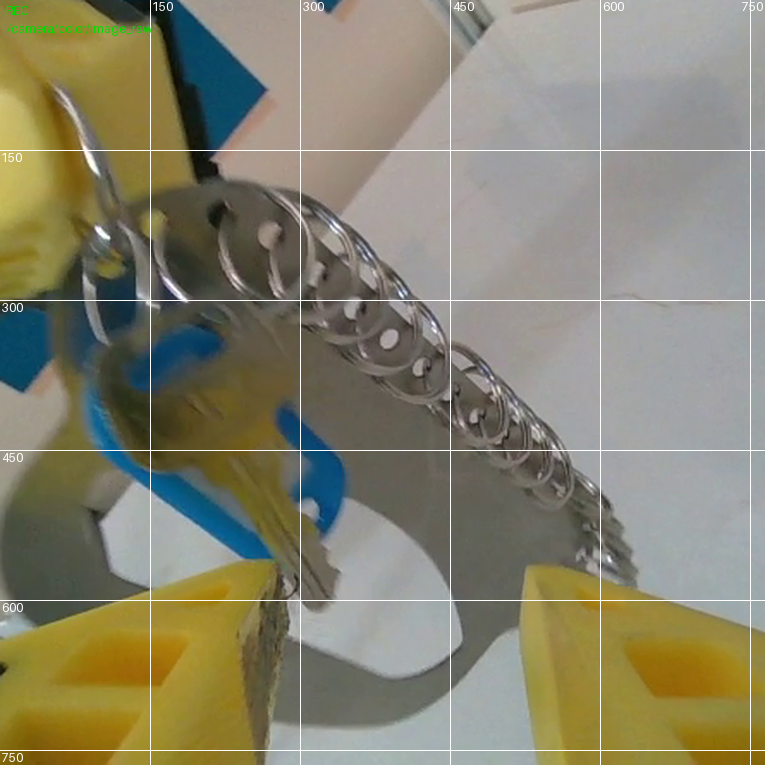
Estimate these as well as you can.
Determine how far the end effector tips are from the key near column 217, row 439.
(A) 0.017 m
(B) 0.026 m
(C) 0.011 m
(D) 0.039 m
D
